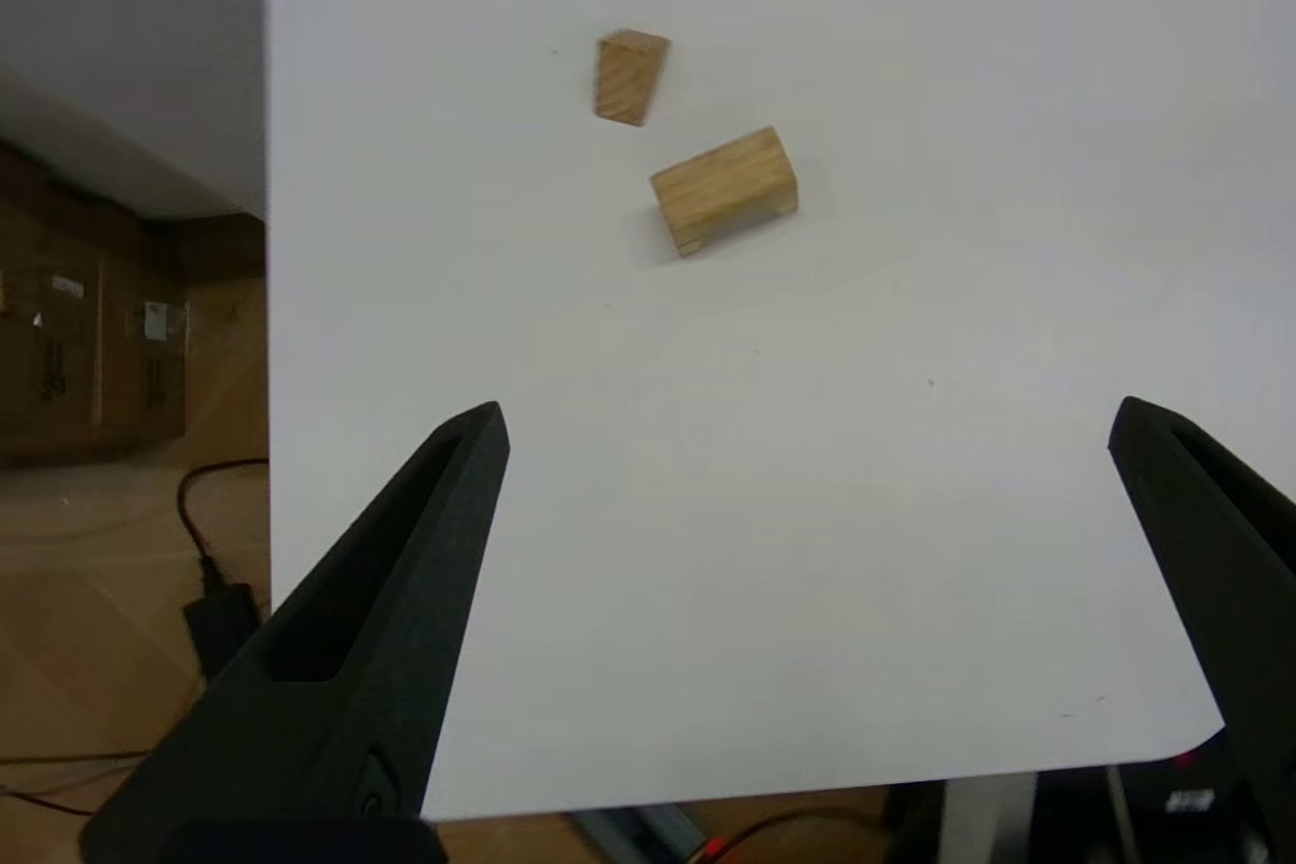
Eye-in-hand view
Question: Can u tell how long the block at (730,185) is
No need to be exact.
Answer: Maybe 59 millimetres.

Question: Let me know the depth of the block at (730,185). No need to be exact.
Answer: The depth is 347 millimetres.

Question: To grasp the block at (730,185), what opening width is needed? No need to be exact.
Answer: Somewhere near 33 millimetres.

